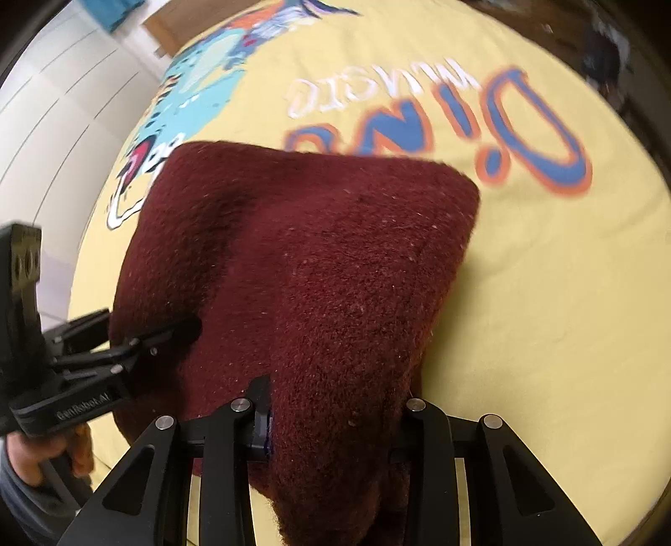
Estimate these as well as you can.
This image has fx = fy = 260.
Looking at this photo, what's the depth of the garment at <318, 273>?
A. 5.5cm
B. 11.1cm
Answer: B
Checking: how far is the point at <155, 340> from my camera right now?
A. 9.4cm
B. 13.2cm
Answer: B
how far between the garment at <318, 273> and the sheet at <545, 315>
A. 26.0cm
B. 10.5cm
C. 6.7cm
D. 16.5cm
Answer: D
In this picture, how far from the camera is the sheet at <545, 315>?
A. 7.0cm
B. 13.9cm
C. 55.4cm
D. 27.8cm
Answer: B
